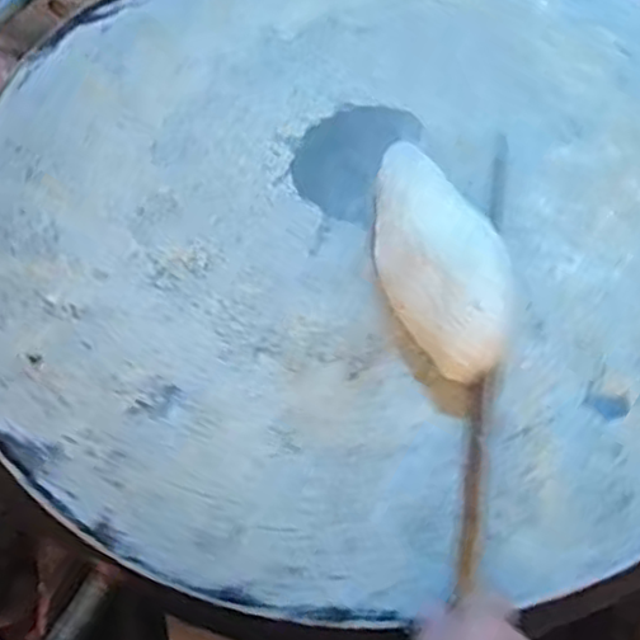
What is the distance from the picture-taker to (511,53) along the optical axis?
2.196 ft

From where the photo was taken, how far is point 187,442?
50.3 centimetres

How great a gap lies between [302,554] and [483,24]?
1.570ft

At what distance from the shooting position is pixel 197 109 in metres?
0.645

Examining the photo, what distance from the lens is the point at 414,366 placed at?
51.8 centimetres

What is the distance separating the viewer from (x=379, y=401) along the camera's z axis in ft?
1.666

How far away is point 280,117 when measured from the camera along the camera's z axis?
636 millimetres

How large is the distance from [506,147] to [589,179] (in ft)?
0.223

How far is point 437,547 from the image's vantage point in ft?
1.499

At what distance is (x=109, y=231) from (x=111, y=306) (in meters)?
0.063

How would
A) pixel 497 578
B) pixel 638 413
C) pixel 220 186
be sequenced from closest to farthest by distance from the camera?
pixel 497 578 → pixel 638 413 → pixel 220 186

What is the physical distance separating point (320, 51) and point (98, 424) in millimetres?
367

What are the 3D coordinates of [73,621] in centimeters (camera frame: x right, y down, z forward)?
(-14.8, 18.2, 47.4)

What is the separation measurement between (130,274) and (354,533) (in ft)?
0.811

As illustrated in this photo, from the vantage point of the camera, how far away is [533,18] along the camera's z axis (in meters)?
0.690

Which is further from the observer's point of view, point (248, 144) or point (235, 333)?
point (248, 144)

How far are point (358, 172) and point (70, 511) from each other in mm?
311

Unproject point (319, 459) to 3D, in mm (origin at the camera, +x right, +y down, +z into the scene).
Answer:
(0, 88, 492)

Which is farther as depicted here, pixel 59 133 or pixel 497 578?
pixel 59 133

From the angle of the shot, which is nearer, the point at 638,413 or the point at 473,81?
the point at 638,413

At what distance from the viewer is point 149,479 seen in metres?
0.493

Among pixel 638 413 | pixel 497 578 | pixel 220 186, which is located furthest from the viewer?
pixel 220 186

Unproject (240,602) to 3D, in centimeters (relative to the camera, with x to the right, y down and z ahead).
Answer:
(-4.6, 16.5, 45.4)
